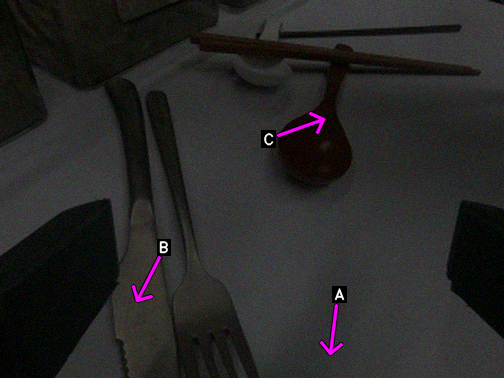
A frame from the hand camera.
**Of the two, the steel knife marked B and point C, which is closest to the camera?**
It looks like the steel knife marked B is nearer.

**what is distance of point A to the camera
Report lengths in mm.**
Its depth is about 129mm.

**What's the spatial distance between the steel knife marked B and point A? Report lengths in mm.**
That's roughly 76mm.

